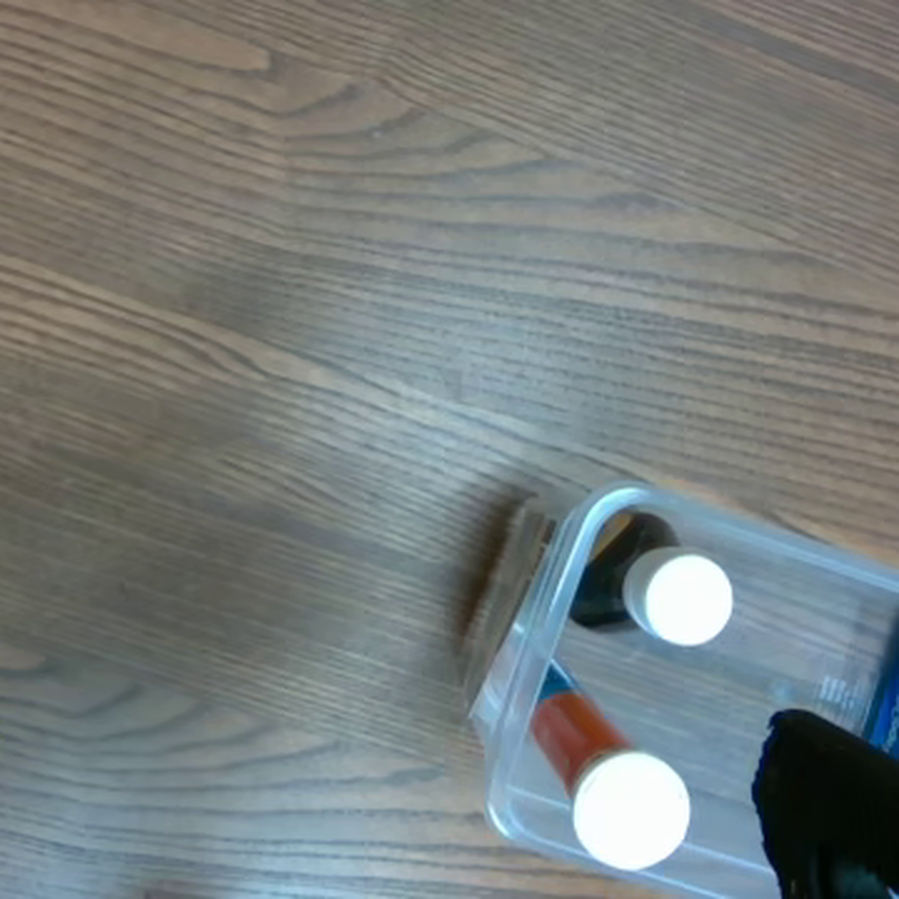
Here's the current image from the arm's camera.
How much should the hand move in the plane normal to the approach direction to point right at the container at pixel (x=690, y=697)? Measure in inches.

right 6.0, down 7.9

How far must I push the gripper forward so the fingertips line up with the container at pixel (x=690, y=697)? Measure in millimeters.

223

